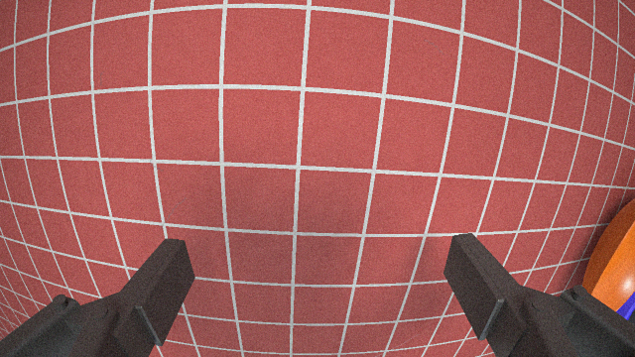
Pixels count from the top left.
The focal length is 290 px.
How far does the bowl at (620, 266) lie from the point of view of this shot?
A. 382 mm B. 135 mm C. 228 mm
B. 135 mm
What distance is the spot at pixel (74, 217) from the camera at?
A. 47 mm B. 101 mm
B. 101 mm
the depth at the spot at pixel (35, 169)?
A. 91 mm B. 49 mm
A. 91 mm
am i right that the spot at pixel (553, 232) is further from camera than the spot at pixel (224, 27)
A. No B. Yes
B. Yes
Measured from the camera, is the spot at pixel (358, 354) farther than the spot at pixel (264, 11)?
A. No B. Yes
B. Yes
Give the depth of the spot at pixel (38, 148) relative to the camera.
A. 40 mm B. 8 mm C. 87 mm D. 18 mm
C. 87 mm
